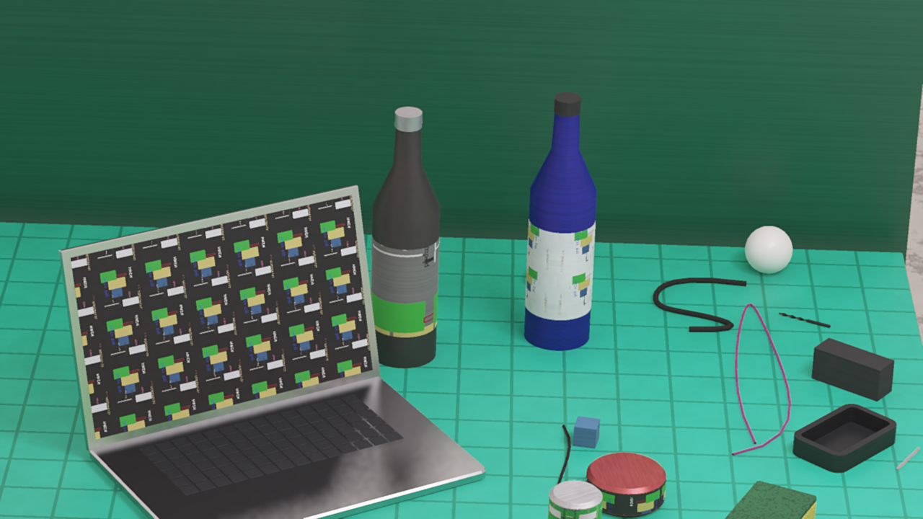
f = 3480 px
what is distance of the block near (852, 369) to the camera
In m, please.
~3.91 metres
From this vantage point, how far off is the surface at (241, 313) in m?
~3.80 metres
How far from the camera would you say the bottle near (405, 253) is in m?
~3.88 metres
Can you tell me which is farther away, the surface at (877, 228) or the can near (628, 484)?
the surface at (877, 228)
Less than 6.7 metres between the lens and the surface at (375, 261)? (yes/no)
yes
